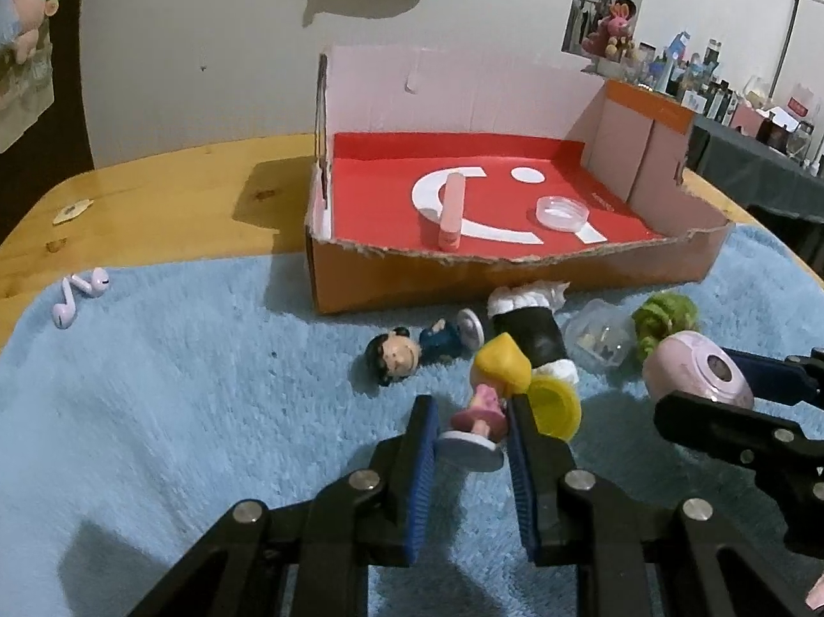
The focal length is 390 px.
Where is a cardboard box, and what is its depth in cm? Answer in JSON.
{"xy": [397, 93], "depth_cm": 30.3}
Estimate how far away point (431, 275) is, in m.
0.17
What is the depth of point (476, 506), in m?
0.13
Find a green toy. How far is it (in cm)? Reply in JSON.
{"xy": [667, 312], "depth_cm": 17.5}
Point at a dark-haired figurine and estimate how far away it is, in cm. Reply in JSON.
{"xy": [393, 355], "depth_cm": 15.7}
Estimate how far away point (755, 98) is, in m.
1.31
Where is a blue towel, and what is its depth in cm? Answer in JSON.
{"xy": [195, 390], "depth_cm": 14.0}
